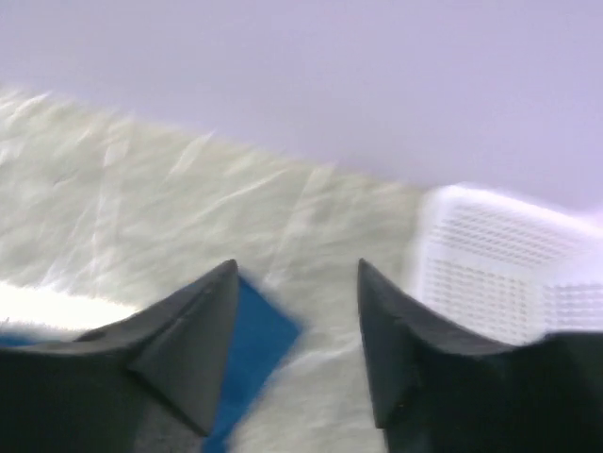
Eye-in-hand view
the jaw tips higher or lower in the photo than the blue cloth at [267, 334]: higher
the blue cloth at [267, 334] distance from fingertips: 259 millimeters
